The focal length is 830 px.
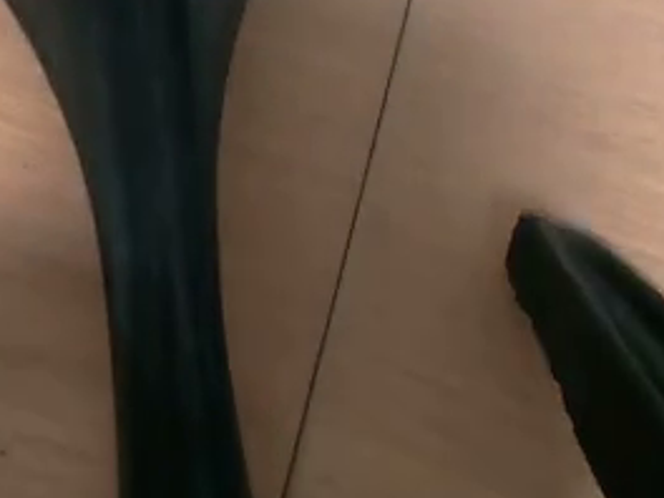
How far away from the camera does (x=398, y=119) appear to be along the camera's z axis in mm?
149

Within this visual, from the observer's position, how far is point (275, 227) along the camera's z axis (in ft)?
0.464

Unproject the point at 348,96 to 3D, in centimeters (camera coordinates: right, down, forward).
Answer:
(0.2, -2.7, 14.9)

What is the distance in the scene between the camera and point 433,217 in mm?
147

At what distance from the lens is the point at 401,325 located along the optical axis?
0.142 metres

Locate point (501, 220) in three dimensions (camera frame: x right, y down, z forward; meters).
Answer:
(0.028, -0.005, 0.150)

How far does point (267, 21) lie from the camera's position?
0.149 meters

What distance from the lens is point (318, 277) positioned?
0.141 metres

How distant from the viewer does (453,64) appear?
153mm

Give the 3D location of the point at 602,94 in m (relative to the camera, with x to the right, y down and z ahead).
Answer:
(0.045, -0.027, 0.156)

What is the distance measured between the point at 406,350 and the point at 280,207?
0.104 feet

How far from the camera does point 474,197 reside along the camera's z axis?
0.149 m

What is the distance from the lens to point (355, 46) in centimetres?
15.1
